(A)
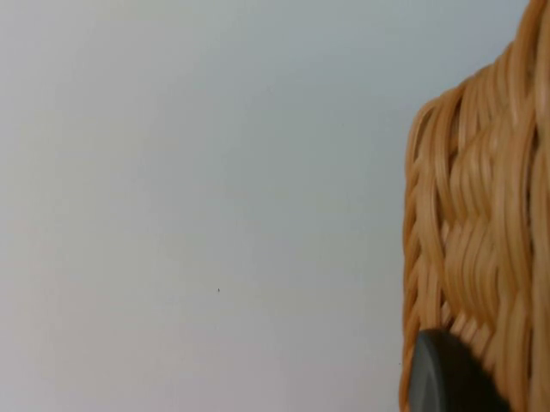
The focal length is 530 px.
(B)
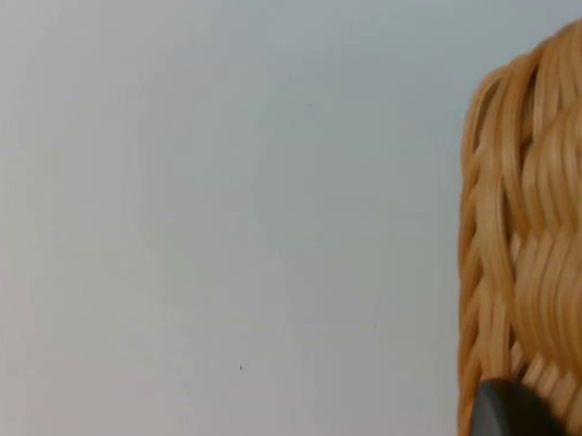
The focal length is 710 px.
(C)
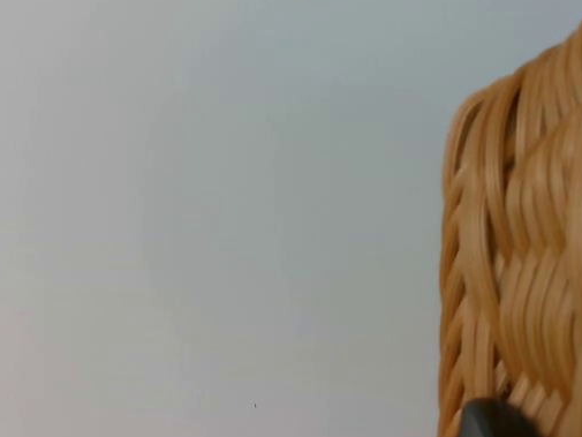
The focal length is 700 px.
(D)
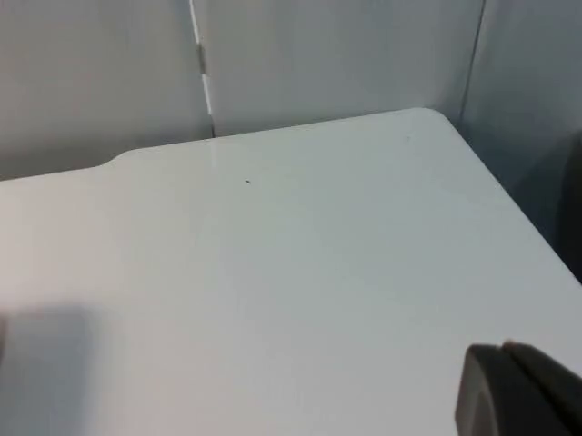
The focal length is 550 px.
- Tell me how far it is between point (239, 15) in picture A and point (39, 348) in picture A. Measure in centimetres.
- Approximately 18.2cm.
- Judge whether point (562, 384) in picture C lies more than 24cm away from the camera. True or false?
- False.
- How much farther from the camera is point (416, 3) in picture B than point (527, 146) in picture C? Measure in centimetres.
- 19.7cm.
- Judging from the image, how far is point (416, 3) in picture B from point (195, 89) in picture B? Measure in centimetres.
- Approximately 11.4cm.
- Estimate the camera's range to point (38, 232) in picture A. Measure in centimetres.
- Approximately 21.6cm.
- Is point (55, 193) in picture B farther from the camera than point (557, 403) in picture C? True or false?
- True.
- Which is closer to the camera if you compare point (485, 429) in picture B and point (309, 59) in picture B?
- Point (485, 429) in picture B.
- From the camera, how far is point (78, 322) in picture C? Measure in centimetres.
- Approximately 23.3cm.
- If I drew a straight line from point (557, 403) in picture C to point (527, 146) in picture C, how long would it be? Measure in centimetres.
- Approximately 4.2cm.
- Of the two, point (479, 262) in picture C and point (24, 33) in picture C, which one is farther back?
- Point (24, 33) in picture C.
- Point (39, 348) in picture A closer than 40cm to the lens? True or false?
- True.
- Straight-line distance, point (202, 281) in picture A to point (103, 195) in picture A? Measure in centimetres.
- Approximately 5.8cm.
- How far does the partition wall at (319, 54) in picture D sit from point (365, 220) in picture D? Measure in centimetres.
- Approximately 26.6cm.
